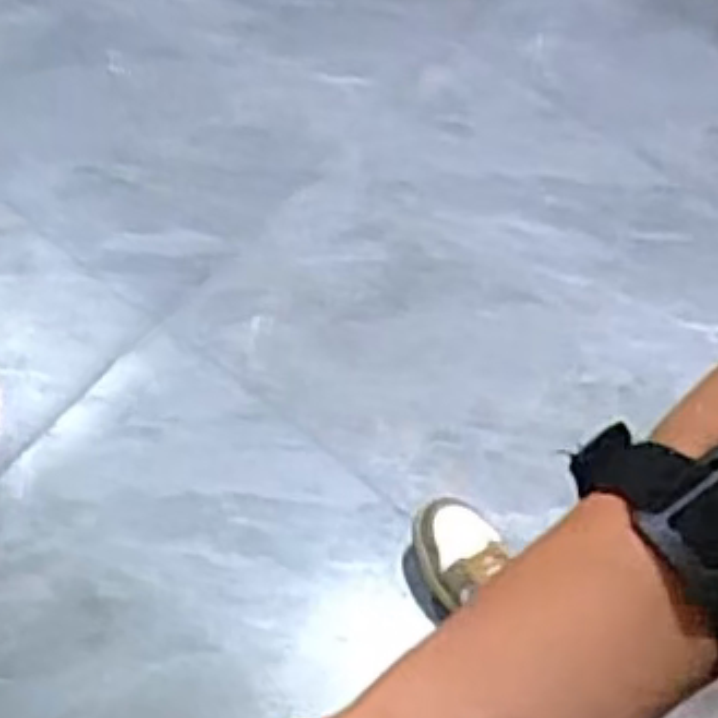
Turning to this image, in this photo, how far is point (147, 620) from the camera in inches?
51.32

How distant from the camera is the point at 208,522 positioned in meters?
1.350

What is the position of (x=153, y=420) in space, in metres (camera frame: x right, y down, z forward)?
(-0.235, 0.071, 1.402)

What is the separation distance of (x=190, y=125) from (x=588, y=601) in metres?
1.325

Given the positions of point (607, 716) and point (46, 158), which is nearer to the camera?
point (607, 716)

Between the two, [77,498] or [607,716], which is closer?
[607,716]

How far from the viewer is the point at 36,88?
5.341 ft

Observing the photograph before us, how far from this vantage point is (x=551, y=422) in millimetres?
1403

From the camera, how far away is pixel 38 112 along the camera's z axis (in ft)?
5.252

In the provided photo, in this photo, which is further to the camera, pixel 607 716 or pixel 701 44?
pixel 701 44

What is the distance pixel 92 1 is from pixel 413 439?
76.5 cm

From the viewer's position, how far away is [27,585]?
131.4 cm

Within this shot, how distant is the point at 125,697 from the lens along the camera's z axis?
126.5 cm

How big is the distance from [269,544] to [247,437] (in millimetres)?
131

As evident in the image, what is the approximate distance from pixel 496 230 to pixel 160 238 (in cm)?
40.5

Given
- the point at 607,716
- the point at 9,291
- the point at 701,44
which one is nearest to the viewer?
the point at 607,716

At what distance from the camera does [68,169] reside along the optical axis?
60.85 inches

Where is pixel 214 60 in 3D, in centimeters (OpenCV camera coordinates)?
(-18.6, -37.7, 163.4)

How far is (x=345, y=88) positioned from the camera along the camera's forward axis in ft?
5.281

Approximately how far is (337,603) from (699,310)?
54.2 centimetres

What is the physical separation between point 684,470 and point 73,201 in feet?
4.202

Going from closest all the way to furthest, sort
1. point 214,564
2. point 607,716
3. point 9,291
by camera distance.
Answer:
point 607,716
point 214,564
point 9,291

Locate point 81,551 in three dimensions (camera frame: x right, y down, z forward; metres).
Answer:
(-0.306, 0.212, 1.333)
